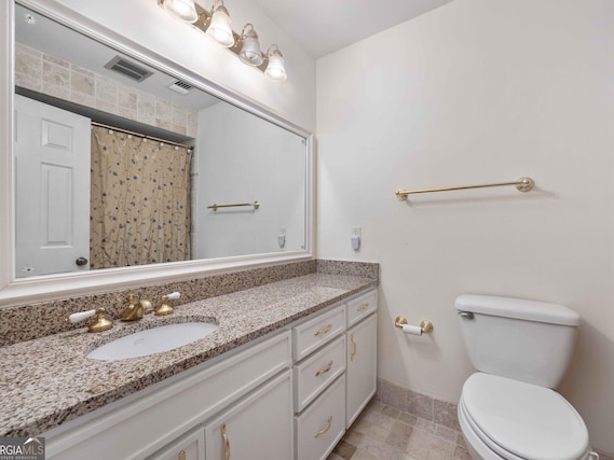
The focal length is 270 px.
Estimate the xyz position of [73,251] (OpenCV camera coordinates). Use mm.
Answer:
(-818, 76, 992)

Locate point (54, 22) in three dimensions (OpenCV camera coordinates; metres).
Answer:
(-0.83, -0.69, 0.93)

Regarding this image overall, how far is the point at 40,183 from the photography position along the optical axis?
92cm

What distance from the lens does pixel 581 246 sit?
1.17 metres

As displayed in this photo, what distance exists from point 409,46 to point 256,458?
2.19 metres

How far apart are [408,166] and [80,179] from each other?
1.60m

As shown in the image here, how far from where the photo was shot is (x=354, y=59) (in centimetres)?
183

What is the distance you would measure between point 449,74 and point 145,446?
203 cm

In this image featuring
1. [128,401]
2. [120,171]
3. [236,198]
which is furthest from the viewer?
[236,198]

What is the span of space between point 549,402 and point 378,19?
212 centimetres

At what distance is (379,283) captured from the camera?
1.74 meters

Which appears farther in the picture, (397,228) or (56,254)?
(397,228)

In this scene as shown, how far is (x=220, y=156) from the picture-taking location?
4.84ft

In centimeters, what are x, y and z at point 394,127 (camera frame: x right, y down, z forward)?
(57, -66, 168)

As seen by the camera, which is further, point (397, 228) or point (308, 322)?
point (397, 228)

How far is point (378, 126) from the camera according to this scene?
68.6 inches

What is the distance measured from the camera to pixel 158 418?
0.66 metres

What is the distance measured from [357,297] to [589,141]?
133 centimetres

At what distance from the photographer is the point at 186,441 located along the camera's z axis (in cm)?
71

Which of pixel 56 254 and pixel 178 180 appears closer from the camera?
pixel 56 254

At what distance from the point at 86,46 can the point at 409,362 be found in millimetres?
2150

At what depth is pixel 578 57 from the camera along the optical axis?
3.85 ft

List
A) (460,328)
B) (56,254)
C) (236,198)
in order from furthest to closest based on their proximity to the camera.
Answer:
(236,198), (460,328), (56,254)
